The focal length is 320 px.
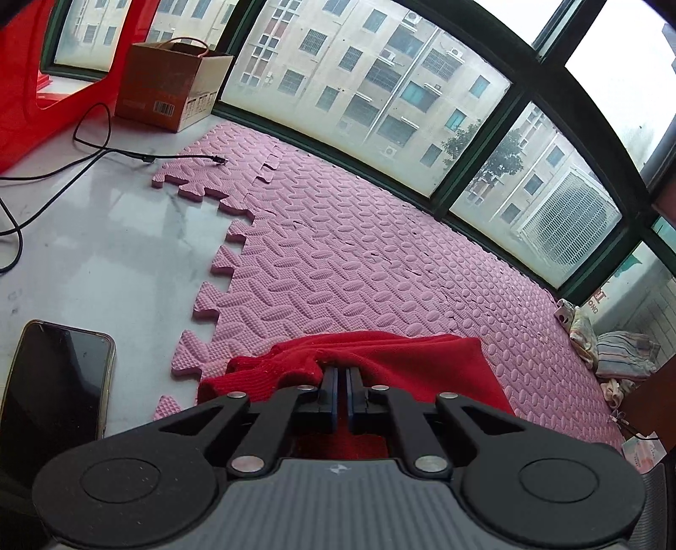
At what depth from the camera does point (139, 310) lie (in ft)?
0.679

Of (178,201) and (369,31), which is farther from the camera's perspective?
(369,31)

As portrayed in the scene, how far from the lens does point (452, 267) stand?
539 millimetres

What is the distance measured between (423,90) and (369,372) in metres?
0.662

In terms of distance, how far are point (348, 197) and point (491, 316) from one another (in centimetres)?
31.7

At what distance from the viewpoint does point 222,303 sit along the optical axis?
9.60 inches

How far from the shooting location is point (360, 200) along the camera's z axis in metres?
0.534

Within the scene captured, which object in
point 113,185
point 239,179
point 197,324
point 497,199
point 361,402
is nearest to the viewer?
point 361,402

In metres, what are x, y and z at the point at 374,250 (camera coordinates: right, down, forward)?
(0.048, -0.067, 0.436)

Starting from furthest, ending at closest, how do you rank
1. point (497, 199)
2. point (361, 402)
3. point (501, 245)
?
point (501, 245) > point (497, 199) > point (361, 402)

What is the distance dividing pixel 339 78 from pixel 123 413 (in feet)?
2.263

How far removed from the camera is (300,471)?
57 millimetres

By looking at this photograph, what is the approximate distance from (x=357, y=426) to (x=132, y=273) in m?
0.232

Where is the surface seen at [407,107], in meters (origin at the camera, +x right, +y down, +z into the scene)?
(0.148, -0.422, 0.594)

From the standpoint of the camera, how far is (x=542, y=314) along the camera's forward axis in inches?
26.66

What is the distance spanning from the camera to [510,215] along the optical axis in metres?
0.762

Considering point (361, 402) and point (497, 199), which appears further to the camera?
point (497, 199)

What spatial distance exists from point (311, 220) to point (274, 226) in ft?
0.221

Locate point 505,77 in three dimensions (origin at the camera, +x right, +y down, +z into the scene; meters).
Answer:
(0.375, -0.500, 0.507)

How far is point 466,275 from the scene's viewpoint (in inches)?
21.77

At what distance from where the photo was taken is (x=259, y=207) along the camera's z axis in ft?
1.225

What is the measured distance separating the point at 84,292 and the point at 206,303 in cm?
10.7
